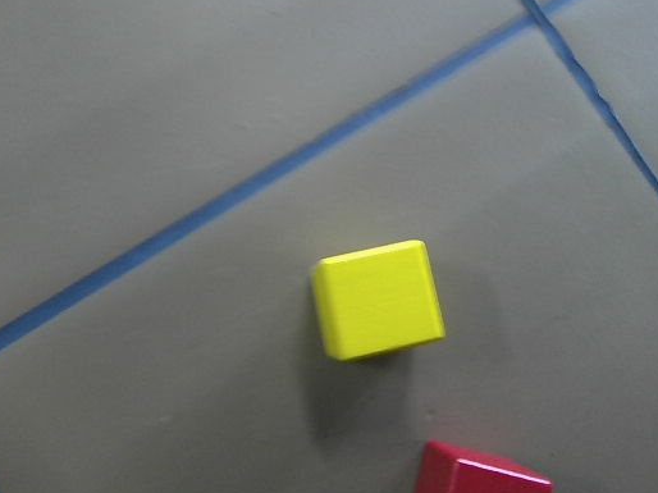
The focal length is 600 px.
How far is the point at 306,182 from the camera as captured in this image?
0.335m

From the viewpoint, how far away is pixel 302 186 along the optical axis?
334mm

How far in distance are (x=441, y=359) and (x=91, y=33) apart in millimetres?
267

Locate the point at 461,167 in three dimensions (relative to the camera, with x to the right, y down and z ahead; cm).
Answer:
(7.7, -4.6, 34.8)

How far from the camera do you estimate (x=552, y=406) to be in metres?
0.335

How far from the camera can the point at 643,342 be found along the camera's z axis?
1.140 feet

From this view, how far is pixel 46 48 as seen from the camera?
0.326 metres

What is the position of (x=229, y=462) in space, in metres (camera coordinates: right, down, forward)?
(-0.051, 0.111, 0.307)

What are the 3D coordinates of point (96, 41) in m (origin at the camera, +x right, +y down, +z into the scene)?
(-0.131, -0.115, 0.330)

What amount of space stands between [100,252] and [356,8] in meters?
0.205

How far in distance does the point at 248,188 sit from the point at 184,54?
0.283 feet

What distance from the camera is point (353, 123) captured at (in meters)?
0.343

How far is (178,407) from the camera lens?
0.308 m

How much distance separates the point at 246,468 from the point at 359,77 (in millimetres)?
225

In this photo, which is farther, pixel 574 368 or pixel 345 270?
pixel 574 368

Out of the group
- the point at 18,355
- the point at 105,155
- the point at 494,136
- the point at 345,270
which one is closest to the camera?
the point at 345,270

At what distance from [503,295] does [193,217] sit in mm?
179

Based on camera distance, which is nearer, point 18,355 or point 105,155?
point 18,355

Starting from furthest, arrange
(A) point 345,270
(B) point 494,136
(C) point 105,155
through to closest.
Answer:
(B) point 494,136 > (C) point 105,155 > (A) point 345,270

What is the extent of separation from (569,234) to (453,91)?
0.355 ft

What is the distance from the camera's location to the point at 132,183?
1.053 feet

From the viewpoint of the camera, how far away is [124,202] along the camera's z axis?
12.56 inches
